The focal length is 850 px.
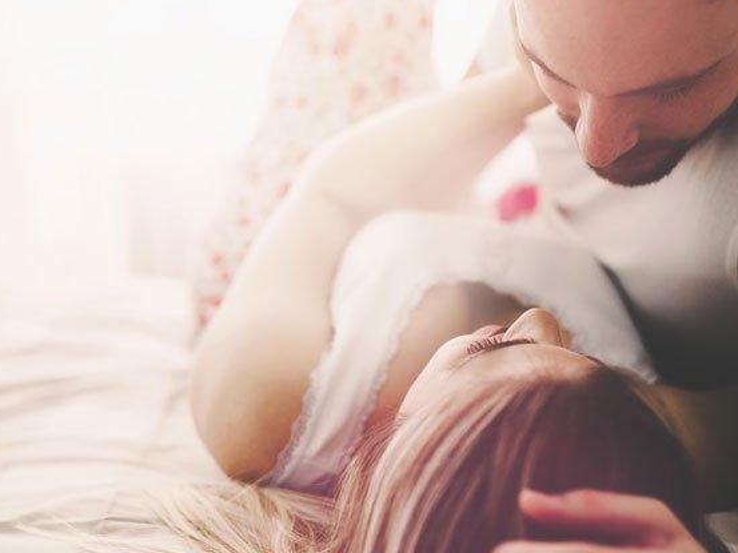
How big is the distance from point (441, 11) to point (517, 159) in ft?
0.66

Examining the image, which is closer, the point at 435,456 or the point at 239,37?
the point at 435,456

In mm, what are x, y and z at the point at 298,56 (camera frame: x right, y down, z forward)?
(-76, -237, 903)

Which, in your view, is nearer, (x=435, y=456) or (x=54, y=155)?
(x=435, y=456)

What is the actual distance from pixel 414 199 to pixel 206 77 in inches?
37.7

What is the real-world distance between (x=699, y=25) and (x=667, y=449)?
0.22 m

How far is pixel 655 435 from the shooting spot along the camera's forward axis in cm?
38

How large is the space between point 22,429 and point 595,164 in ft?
1.85

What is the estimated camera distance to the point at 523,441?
0.36m

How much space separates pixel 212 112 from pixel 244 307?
104cm

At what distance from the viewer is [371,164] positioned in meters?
0.65

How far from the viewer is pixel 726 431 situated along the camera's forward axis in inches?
20.6

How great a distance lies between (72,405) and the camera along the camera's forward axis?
831 millimetres

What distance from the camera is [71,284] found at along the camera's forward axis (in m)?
1.28

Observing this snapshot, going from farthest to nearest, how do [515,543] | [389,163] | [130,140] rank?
[130,140] > [389,163] > [515,543]

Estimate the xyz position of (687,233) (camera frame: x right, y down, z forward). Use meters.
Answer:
(0.21, -0.03, 0.55)

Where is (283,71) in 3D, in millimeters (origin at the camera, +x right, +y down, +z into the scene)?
(-92, -223, 914)

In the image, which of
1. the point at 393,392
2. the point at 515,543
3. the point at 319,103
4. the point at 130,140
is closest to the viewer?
the point at 515,543

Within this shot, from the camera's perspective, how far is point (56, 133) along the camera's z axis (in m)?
1.69

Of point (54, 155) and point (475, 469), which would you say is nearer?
point (475, 469)

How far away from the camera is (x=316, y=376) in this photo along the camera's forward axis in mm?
510

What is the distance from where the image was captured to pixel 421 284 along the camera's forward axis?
0.49m

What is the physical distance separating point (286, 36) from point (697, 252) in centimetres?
55
